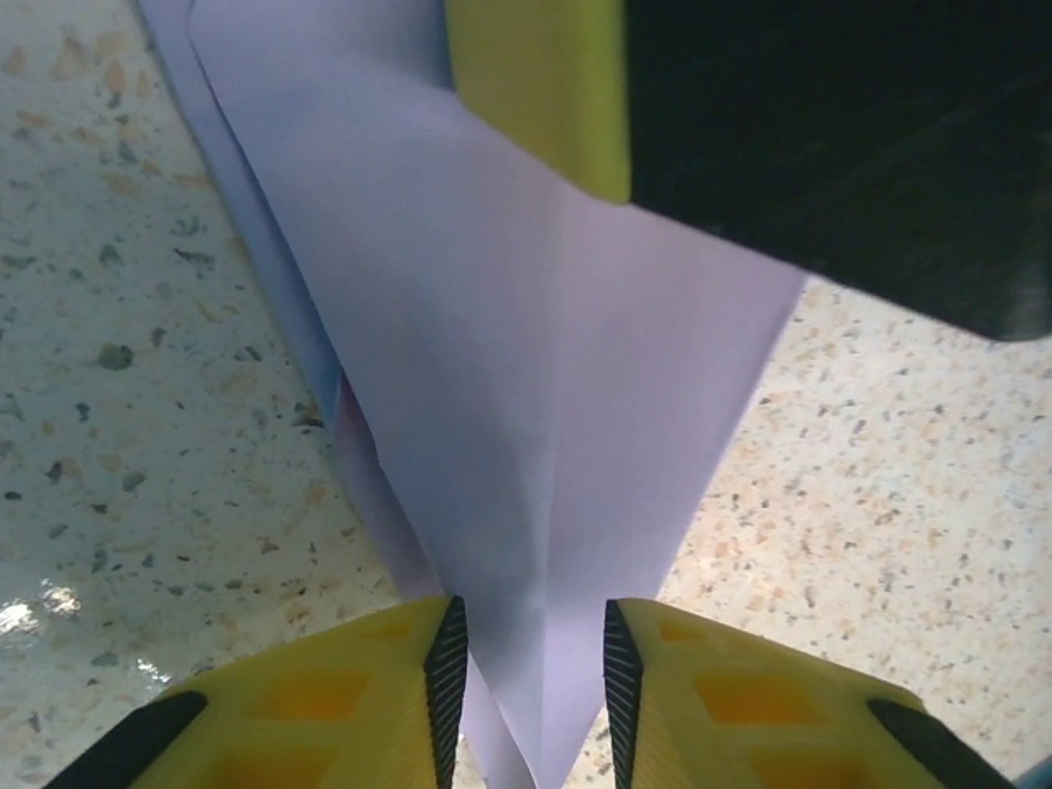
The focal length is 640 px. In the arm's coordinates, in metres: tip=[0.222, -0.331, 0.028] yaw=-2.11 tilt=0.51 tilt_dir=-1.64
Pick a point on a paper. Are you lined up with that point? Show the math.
Paper: at (549, 352)
Where the gripper would land: (490, 574)
Offset right in the picture ≈ 0.011 m
Offset up in the picture ≈ 0.037 m
Picture right, in the arm's axes = (cos(yaw), sin(yaw)) = (cos(-2.11), sin(-2.11)) = (-0.513, -0.858)
Picture up, in the arm's axes = (-sin(yaw), cos(yaw)) = (0.858, -0.513)
Move = offset right × picture right + offset up × picture up = 0.011 × (-0.513, -0.858) + 0.037 × (0.858, -0.513) = (0.026, -0.028) m
Target = tip + move = (0.222, -0.331) + (0.026, -0.028) = (0.248, -0.359) m
Length of the move = √(0.026² + (-0.028)²) = 0.038 m
Lined up (within 0.02 m)? 0.038 ≥ 0.02, so no
